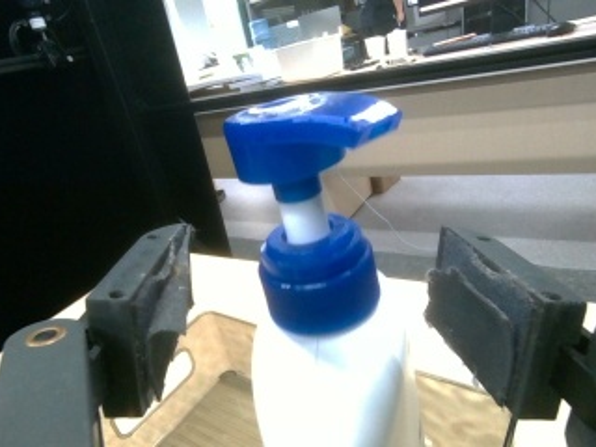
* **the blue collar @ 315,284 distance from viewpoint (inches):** 4.4
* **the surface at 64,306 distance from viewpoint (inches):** 52.3
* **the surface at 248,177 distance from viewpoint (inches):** 4.2
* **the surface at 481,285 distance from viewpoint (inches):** 3.4
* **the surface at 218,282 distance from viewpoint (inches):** 22.4
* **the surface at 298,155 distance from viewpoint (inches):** 3.9
